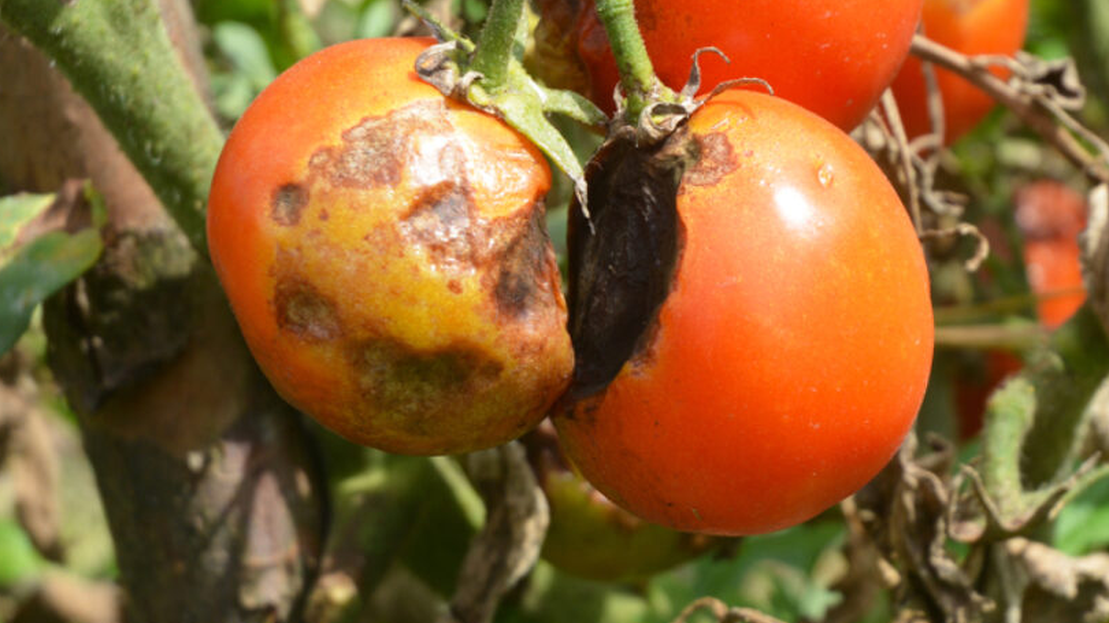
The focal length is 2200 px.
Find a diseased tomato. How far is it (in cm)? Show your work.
Position in the image: (742, 321)
Endpoints: (712, 531), (771, 97)
Apparent size = √((771 - 712)² + (531 - 97)²) = 438 px
True size ≈ 6.6 cm
Distance from the camera = focal length · true size / apparent size = 2200 · 6.6 / 438 = 33.2 cm
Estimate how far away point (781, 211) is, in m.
0.33
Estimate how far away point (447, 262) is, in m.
0.32
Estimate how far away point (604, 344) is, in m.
0.34
